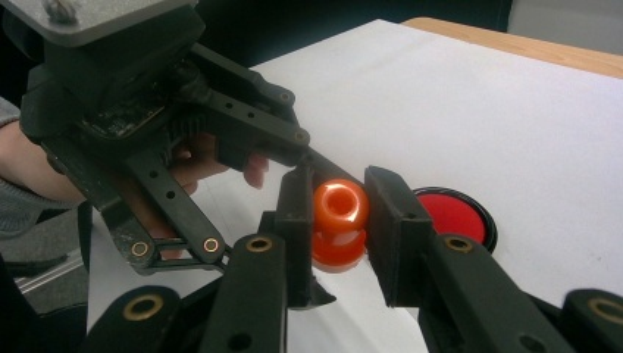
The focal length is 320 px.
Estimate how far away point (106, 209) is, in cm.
10.9
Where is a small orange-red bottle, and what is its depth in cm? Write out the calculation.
Pixel: (340, 199)
Edge pixels: (339, 271), (342, 180)
Apparent size = sqrt((342 - 339)^2 + (271 - 180)^2) = 91 px
Physical size: about 2.8 cm
Depth = focal length * physical size / apparent size = 320 * 2.8 / 91 = 9.8 cm
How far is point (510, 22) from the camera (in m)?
1.512
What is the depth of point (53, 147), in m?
0.109
